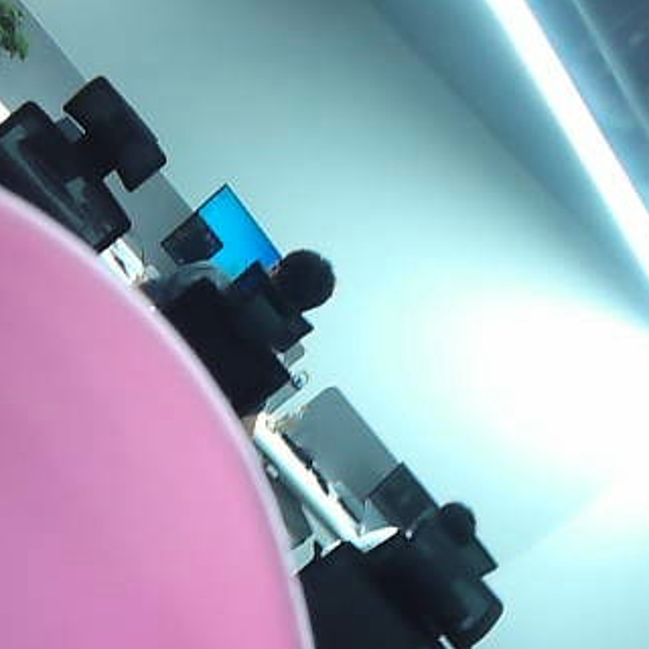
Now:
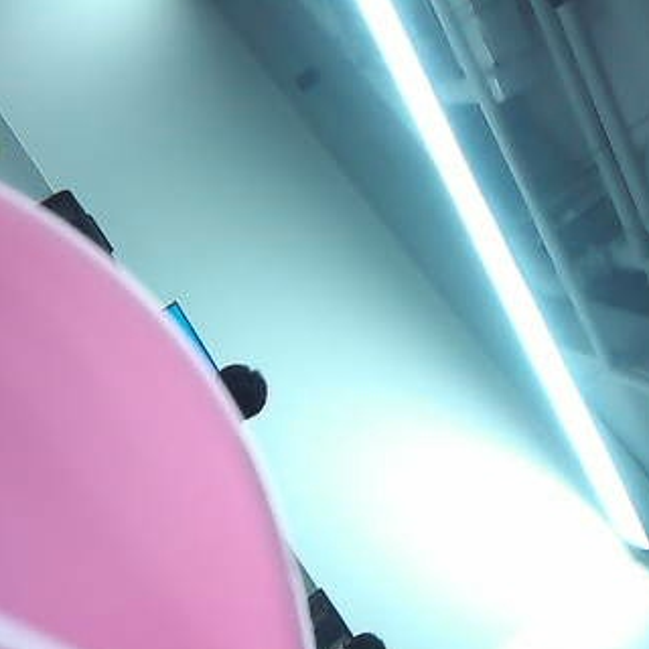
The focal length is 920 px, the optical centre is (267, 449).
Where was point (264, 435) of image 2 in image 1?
[335, 317]
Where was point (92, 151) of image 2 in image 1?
[123, 34]
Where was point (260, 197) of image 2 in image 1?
[302, 61]
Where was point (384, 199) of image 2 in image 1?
[433, 46]
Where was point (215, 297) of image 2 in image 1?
[266, 174]
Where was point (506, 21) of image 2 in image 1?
out of view
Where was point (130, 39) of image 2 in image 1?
out of view
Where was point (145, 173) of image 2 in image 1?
[180, 51]
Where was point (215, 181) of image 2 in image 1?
[254, 50]
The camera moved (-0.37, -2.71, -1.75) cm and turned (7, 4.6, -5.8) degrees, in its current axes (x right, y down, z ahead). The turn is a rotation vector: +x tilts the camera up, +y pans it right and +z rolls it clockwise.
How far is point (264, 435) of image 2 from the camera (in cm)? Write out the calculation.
Same point in image 1: (335, 317)
Lens distortion: small
Without the rotation = (335, 317) rotated by (-7, -4.6, 5.8) degrees = (268, 434)
Disparity in x = 268 - 264 = 4 px, too small to triangulate
Depth by eye ~ 440.9 cm
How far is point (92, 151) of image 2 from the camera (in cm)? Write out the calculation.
Same point in image 1: (123, 34)
Lens distortion: small
Without the rotation = (123, 34) rotated by (-7, -4.6, 5.8) degrees = (91, 143)
Disparity in y = 143 - 151 = -8 px, too small to triangulate
Depth by eye ~ 444.9 cm
